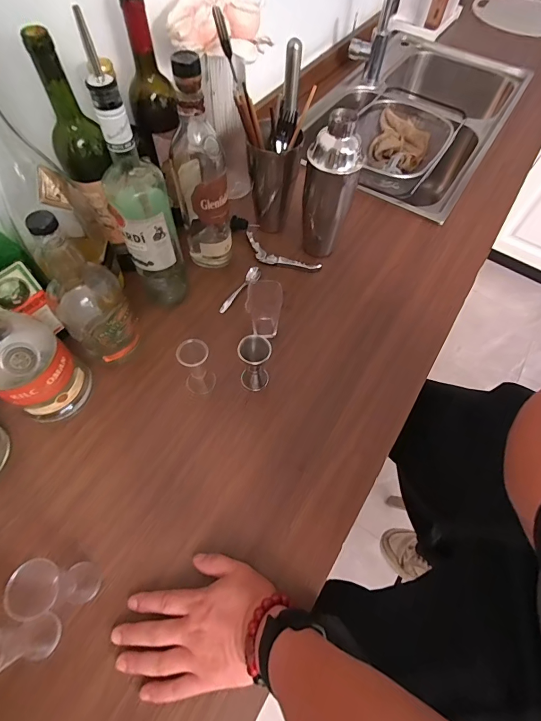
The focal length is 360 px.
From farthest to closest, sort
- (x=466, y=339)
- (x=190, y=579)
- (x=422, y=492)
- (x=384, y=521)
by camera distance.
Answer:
(x=466, y=339)
(x=384, y=521)
(x=422, y=492)
(x=190, y=579)

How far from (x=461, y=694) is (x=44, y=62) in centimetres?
75.6

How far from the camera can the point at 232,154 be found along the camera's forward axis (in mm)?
717

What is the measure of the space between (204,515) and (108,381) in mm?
241

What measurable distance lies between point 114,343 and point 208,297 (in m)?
0.177

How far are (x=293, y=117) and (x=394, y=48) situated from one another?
2.828 ft

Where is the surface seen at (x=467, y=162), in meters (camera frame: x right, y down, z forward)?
(0.500, -0.505, 0.924)

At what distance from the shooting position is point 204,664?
1.170 feet

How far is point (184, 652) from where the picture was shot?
1.197 ft

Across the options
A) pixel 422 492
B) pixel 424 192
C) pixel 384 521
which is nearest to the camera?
pixel 422 492

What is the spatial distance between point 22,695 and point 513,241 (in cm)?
196.0

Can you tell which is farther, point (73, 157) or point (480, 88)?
point (480, 88)

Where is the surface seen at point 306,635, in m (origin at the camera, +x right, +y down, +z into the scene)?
(0.031, 0.238, 0.314)

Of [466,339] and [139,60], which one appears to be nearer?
[139,60]

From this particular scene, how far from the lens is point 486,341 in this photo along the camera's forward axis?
5.160ft

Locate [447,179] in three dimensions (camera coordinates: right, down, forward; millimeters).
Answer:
(488, -498, 1000)

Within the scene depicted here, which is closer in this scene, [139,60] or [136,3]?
[136,3]

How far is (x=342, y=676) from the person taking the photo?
0.825 ft

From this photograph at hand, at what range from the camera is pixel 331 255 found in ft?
2.189

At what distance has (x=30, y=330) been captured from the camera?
0.428 metres

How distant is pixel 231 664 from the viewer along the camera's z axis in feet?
1.163

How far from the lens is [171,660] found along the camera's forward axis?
0.364m

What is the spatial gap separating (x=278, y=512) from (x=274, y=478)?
0.042 meters
